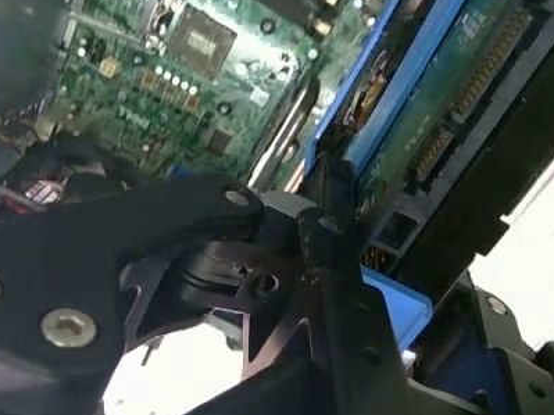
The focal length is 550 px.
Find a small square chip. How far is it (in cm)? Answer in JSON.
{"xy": [202, 42], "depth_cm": 41.5}
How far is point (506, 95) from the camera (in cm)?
10.5
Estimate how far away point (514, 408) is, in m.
0.09
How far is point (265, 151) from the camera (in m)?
0.39
